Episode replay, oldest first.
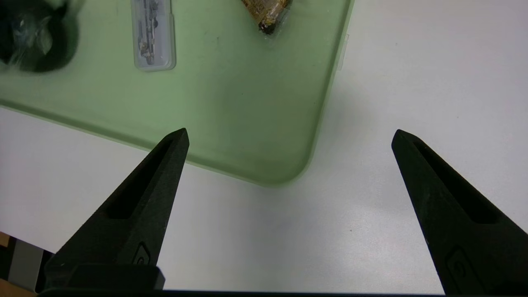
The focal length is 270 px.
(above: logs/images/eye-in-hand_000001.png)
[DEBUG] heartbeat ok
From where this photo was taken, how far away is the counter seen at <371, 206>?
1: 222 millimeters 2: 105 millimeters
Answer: 1
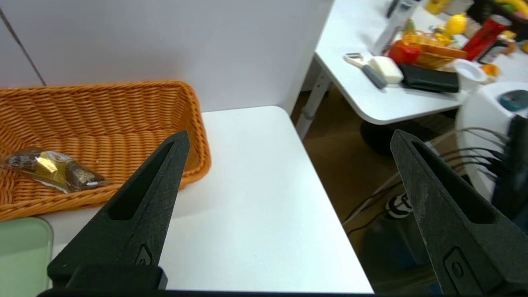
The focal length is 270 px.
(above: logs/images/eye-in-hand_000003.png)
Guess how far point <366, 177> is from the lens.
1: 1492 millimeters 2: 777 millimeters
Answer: 1
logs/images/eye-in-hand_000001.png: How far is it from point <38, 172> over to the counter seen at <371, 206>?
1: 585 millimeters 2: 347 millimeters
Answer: 2
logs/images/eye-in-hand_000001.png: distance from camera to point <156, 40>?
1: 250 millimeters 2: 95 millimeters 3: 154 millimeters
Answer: 1
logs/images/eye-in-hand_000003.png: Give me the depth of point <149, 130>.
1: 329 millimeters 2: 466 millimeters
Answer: 2
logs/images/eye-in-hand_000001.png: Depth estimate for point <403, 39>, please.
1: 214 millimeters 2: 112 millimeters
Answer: 1
